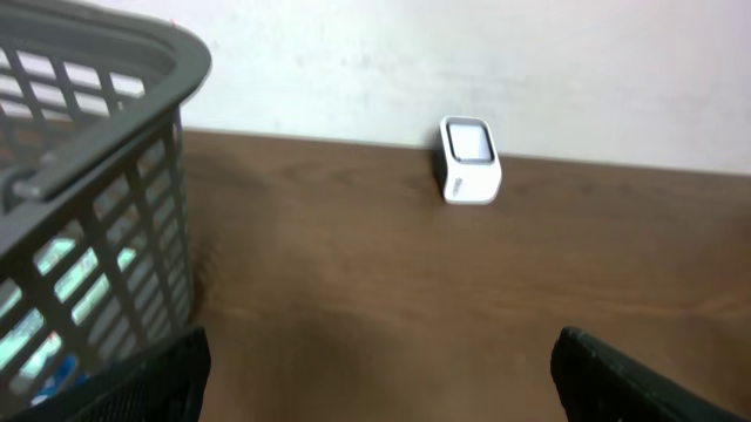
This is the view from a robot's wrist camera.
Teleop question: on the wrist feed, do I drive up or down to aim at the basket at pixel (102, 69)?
Up.

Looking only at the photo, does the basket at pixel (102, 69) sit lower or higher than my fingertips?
Higher.

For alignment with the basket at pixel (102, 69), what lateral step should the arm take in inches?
Left: 7.7 inches.

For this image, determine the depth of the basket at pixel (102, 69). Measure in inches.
10.5 inches.

